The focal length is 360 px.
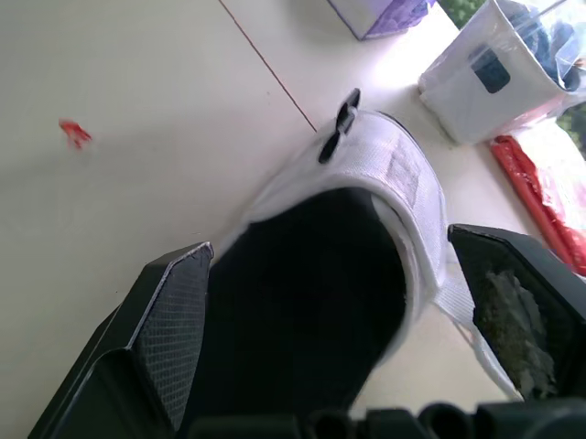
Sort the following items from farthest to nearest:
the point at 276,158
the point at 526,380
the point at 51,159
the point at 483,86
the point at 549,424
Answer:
the point at 483,86 → the point at 276,158 → the point at 51,159 → the point at 526,380 → the point at 549,424

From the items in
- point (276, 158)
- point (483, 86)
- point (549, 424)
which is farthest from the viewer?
point (483, 86)

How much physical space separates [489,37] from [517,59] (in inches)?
1.19

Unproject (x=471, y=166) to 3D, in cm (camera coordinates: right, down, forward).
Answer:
(18.9, -5.7, 38.0)

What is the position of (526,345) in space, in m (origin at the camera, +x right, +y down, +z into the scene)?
(0.045, 0.024, 0.068)

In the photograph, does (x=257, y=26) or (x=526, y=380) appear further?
(x=257, y=26)

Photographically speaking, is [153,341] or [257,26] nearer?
[153,341]

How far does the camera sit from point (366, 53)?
0.353 metres

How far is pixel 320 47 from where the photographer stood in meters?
0.309

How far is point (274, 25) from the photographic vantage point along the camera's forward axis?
0.934ft

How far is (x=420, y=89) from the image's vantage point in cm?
37.8

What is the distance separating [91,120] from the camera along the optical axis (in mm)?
172

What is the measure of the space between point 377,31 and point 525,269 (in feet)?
1.157

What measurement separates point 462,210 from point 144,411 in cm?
33.0

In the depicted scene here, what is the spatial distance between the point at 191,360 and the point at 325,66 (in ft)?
0.919

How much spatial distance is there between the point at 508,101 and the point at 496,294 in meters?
0.298

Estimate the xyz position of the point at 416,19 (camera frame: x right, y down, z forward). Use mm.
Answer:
(137, -225, 397)

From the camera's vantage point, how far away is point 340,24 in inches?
13.60

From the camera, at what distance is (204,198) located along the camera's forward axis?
0.191 m

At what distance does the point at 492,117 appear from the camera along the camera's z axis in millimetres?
326

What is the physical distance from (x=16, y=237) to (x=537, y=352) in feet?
0.555

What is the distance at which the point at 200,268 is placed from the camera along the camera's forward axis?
94 mm

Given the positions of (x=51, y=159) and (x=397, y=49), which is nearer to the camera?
(x=51, y=159)
